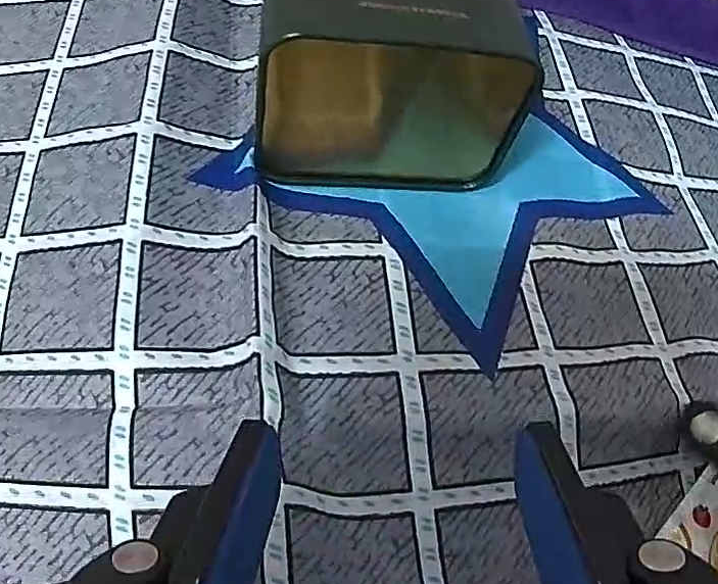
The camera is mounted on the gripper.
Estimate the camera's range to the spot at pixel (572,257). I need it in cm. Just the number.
20
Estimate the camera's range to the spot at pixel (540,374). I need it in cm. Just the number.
18
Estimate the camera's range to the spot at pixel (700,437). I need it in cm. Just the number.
16
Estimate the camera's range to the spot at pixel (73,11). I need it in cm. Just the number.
22
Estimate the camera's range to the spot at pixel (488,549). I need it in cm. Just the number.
15
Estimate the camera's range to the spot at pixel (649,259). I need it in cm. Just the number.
21
